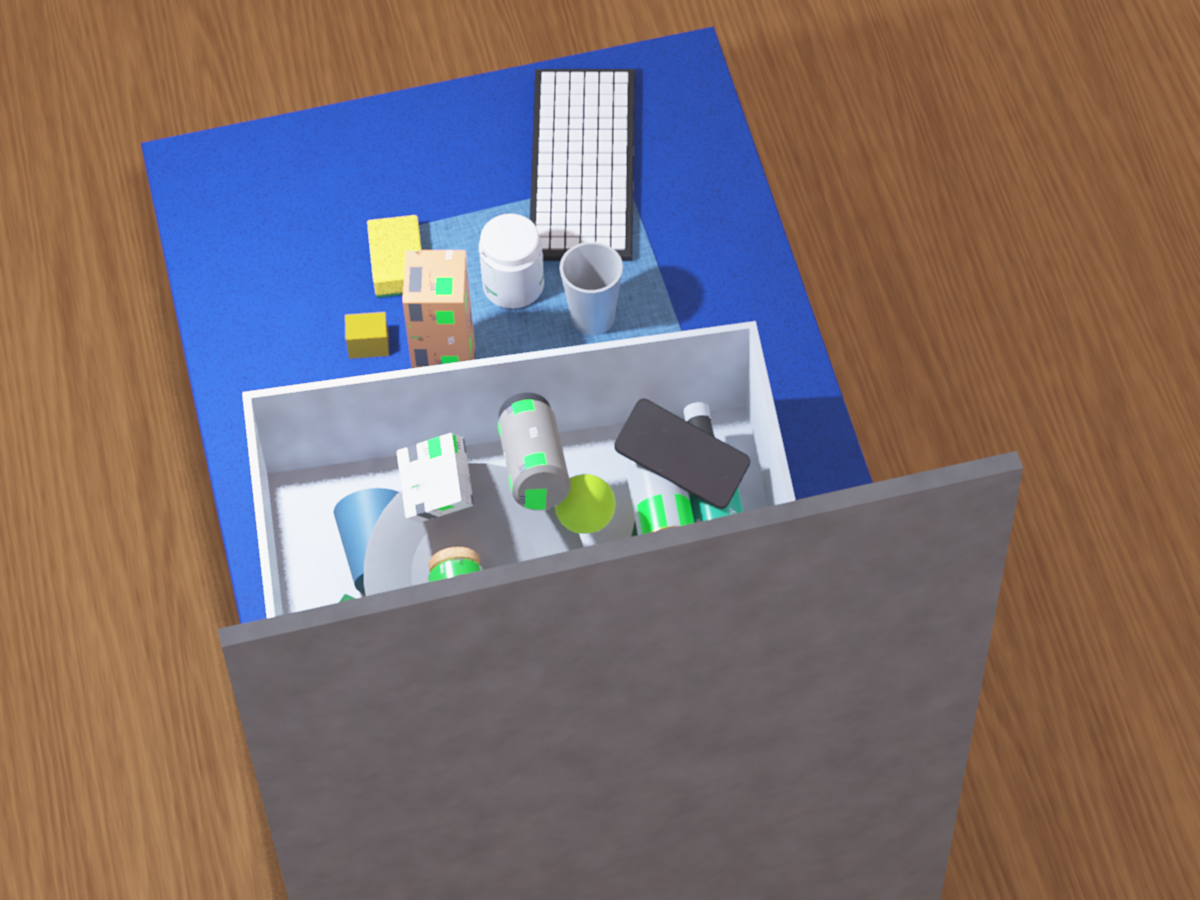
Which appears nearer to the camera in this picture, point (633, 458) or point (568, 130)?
point (633, 458)

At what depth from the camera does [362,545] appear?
341.5 centimetres

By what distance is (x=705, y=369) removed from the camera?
11.541ft

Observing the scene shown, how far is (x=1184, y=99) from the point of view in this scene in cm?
478.2

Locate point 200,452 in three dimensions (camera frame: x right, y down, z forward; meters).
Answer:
(-0.600, 0.004, 4.459)

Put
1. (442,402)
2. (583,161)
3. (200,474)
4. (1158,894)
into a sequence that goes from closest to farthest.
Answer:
1. (442,402)
2. (583,161)
3. (1158,894)
4. (200,474)

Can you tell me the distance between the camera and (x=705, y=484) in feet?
11.235

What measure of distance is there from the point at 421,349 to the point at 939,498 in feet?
2.817

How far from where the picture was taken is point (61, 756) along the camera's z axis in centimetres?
419.3

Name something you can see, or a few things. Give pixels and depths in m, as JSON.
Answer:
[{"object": "jar", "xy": [533, 452], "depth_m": 3.333}, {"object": "phone", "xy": [682, 453], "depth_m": 3.428}]

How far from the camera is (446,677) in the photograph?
9.642ft

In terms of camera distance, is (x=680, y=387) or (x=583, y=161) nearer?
(x=680, y=387)

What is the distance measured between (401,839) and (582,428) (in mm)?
610

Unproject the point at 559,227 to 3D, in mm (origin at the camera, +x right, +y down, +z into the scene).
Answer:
(-51, -279, 3729)

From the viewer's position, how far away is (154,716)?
13.856 ft

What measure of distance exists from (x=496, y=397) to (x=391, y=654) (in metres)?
0.682

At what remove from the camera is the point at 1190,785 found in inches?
162.78

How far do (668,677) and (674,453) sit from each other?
437 millimetres
